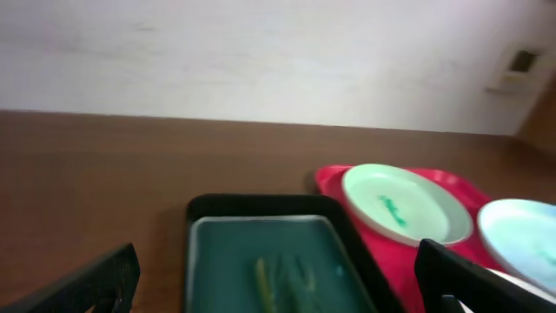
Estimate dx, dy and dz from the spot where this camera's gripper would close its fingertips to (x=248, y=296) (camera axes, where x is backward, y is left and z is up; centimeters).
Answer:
(-17.2, 2.9, -10.0)

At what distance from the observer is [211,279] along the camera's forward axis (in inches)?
10.89

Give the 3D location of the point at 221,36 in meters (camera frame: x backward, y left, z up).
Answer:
(-0.542, 0.110, 0.233)

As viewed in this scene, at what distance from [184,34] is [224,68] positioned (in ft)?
0.313

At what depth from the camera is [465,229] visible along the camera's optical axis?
40.1cm

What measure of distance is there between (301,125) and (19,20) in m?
0.545

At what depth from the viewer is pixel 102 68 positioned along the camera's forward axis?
51.4 cm

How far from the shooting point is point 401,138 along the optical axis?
730mm

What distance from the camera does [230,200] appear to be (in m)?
0.341

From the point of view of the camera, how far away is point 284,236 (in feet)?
1.129

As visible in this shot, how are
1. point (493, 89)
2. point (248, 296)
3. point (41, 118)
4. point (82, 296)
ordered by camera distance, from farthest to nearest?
point (493, 89) > point (41, 118) > point (248, 296) > point (82, 296)

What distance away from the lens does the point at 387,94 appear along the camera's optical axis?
71.5cm

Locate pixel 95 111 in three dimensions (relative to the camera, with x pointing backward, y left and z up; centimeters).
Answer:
(-54.8, 36.0, 8.8)

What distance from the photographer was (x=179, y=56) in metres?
0.540

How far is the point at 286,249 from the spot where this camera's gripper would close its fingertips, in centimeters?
24.3

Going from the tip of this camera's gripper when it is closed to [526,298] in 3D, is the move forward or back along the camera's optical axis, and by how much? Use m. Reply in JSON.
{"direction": "back", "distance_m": 0.034}

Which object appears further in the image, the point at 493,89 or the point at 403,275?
the point at 493,89

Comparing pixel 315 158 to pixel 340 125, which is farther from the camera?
pixel 340 125

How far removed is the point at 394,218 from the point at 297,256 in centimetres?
18.0

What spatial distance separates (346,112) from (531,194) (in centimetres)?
42.3

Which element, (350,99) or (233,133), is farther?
(350,99)

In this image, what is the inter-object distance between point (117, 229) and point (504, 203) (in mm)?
575

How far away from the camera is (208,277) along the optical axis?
278mm

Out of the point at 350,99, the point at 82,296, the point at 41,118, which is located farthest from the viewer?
the point at 350,99

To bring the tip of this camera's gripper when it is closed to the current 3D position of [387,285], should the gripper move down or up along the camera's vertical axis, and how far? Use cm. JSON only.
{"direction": "down", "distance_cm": 9.2}

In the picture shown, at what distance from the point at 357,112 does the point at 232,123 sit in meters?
0.319

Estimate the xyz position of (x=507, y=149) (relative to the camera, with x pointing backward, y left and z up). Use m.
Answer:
(-0.797, -0.653, 0.020)
